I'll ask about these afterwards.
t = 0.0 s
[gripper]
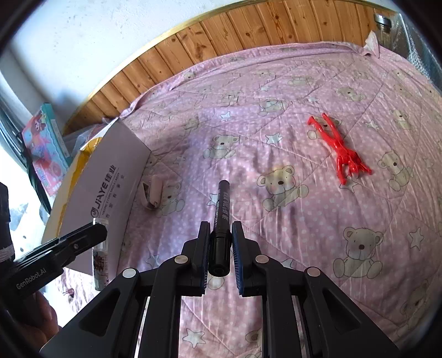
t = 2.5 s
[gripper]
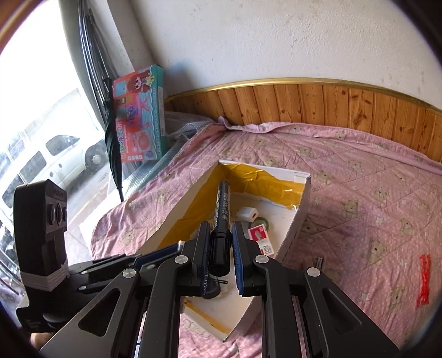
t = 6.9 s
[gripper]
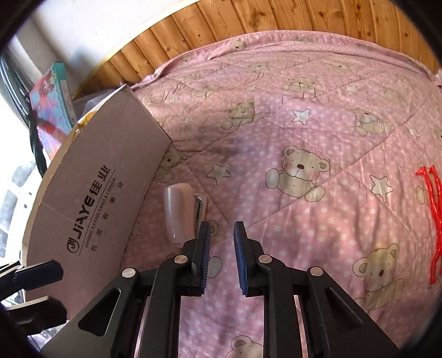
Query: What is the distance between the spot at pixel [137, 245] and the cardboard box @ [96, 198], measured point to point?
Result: 0.075 m
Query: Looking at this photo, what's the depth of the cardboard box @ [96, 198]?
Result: 0.153 m
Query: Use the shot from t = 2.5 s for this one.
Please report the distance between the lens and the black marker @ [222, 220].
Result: 0.133 m
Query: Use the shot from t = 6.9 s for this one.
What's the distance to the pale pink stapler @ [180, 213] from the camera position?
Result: 0.139 m
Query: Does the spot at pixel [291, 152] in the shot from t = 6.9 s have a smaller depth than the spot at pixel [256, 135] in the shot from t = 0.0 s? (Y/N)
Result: Y
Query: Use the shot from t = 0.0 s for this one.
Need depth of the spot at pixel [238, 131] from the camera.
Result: 0.292 m
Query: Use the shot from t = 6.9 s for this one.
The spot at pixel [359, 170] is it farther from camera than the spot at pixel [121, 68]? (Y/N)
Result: N
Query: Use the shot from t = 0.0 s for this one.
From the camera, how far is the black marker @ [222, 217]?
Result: 0.137 m
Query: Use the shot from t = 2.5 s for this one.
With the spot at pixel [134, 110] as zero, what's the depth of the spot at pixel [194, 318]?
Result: -0.557 m
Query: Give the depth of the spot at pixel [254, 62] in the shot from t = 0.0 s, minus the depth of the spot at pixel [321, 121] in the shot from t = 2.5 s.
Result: -0.071 m
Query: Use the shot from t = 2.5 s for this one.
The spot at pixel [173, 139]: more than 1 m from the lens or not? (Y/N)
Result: N
